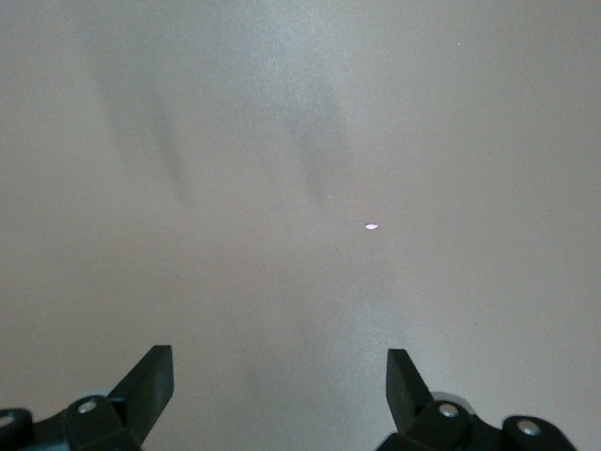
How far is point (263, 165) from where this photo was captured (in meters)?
0.26

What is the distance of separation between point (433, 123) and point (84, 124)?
249 mm

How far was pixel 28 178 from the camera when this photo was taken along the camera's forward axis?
0.27 metres

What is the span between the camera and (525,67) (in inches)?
9.82

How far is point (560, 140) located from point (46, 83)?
367mm

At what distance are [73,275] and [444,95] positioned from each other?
304 millimetres

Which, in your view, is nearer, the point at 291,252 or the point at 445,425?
the point at 445,425

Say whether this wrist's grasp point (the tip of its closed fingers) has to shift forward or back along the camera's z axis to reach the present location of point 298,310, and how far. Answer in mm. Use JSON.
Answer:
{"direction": "forward", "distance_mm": 112}

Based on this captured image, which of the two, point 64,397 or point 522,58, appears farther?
point 64,397

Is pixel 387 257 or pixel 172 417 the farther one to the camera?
pixel 172 417

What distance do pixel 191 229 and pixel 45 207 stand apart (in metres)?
0.11

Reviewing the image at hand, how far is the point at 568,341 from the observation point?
0.28 metres

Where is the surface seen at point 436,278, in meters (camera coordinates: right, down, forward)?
(0.099, 0.037, 0.272)

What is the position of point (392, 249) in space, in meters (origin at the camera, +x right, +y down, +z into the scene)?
(0.066, 0.015, 0.269)

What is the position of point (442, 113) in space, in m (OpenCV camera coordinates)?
(0.098, -0.082, 0.255)

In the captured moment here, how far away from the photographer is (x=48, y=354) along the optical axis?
0.28 m

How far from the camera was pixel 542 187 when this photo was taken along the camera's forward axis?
26.1 centimetres

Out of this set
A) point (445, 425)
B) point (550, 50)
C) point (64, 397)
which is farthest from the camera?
point (64, 397)

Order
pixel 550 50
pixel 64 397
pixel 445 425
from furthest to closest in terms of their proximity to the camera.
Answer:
pixel 64 397, pixel 550 50, pixel 445 425

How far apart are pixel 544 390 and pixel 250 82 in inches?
12.72

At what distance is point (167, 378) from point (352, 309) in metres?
0.16

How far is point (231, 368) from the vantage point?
284 mm

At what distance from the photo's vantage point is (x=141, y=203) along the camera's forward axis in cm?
26.7

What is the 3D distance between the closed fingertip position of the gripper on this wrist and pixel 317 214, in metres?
0.13

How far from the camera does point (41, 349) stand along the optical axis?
284 mm

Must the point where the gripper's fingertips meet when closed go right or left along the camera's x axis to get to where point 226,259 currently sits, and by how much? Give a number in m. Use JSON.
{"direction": "left", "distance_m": 0.047}

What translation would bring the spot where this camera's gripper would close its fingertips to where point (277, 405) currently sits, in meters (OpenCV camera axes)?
(-0.010, 0.077, 0.123)
